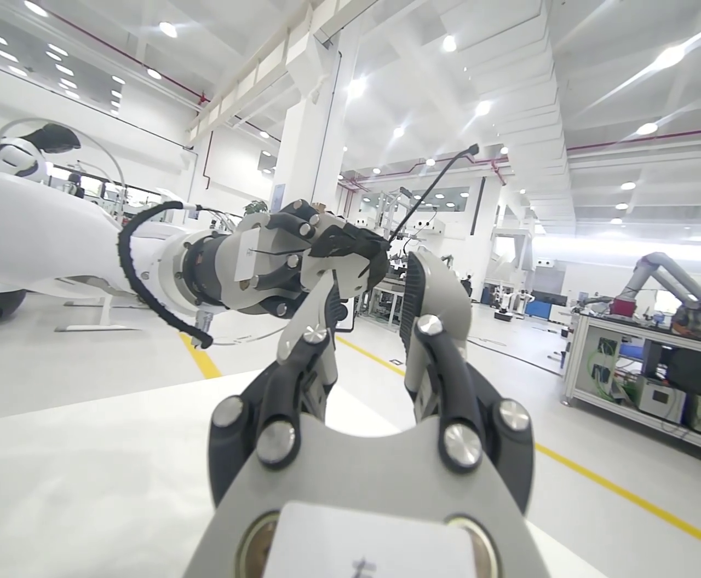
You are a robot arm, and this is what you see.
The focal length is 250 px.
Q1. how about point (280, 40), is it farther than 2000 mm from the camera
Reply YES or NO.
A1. YES.

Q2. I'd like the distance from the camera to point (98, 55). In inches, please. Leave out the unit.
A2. 194.1

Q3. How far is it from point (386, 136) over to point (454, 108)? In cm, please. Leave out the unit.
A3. 173.3

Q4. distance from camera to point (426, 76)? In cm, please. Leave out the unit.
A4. 413.0

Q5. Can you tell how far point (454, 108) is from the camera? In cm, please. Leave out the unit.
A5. 454.6

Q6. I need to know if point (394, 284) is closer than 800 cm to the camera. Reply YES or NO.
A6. YES.

